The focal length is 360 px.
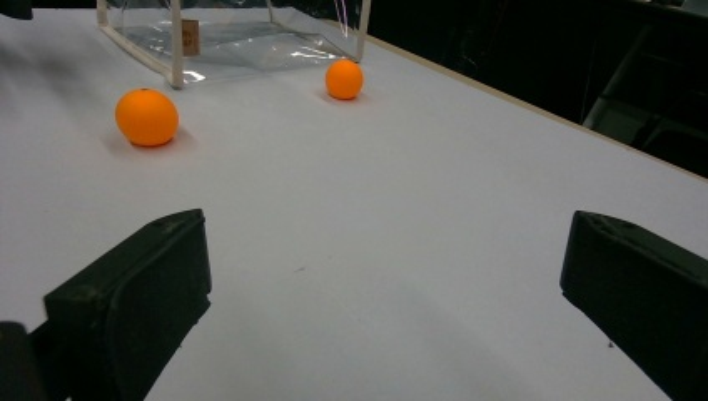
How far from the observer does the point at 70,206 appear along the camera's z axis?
0.688 feet

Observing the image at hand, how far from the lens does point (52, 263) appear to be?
17.9 centimetres

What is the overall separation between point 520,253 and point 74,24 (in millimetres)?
549

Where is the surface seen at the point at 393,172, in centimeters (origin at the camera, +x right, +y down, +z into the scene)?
(3.2, -2.1, 29.3)

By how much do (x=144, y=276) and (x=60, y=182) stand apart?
219 millimetres

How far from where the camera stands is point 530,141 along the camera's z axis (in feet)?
1.265

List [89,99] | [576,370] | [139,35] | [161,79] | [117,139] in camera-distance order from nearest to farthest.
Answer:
[576,370] < [117,139] < [89,99] < [161,79] < [139,35]

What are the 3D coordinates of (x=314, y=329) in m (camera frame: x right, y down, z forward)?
(-0.019, 0.063, 0.175)

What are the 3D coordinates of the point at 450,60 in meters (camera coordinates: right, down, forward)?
(0.505, -0.726, 1.895)

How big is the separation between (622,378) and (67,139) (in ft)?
1.223

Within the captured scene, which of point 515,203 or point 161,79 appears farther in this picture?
point 161,79

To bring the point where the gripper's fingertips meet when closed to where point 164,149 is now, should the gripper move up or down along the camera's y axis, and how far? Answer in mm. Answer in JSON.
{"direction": "up", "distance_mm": 44}

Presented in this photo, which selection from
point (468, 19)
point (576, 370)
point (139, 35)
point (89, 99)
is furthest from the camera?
point (468, 19)

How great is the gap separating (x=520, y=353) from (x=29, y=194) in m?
0.287

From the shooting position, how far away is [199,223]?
0.079 metres

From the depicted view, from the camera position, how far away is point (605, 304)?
77 millimetres

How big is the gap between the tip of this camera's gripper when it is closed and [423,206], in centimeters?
15.8

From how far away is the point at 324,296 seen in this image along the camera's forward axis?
190mm

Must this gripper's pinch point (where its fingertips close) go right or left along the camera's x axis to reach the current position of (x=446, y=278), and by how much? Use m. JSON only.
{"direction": "right", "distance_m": 0.046}

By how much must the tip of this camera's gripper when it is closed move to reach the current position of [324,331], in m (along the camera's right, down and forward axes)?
(-0.023, 0.057, 0.062)

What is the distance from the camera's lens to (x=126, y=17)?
485 mm

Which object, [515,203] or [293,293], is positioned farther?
[515,203]

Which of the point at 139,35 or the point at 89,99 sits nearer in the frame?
the point at 89,99

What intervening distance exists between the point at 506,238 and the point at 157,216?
227 millimetres

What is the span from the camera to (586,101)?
63.68 inches

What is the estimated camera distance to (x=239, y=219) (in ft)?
0.736

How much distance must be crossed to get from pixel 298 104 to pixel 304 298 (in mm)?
230
